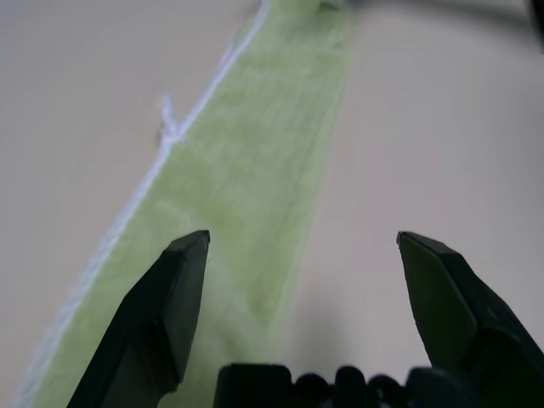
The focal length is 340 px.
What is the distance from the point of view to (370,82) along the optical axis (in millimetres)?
335

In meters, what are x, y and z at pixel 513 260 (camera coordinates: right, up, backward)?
(0.162, -0.036, -0.221)

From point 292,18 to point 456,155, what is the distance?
0.27m

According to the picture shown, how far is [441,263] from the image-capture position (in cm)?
9.0

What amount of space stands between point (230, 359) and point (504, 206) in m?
0.22

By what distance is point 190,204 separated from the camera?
243mm

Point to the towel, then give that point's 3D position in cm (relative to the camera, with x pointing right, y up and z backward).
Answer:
(255, 153), at (-1.3, 4.4, -27.3)

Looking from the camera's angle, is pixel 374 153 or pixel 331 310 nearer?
pixel 331 310

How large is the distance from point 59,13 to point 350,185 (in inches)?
17.64

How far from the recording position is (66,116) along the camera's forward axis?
31.0 cm

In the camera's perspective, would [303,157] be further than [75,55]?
No

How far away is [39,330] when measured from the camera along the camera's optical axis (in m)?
0.20

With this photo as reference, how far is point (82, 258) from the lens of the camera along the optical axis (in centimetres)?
22.4

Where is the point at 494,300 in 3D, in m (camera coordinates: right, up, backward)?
(0.052, -0.022, -0.077)

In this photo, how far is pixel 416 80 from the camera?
0.34 meters

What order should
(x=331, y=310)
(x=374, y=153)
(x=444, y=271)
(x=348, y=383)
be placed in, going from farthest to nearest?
(x=374, y=153) → (x=331, y=310) → (x=444, y=271) → (x=348, y=383)

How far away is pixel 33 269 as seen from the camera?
0.22 m

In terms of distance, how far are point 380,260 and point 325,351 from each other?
0.232 feet
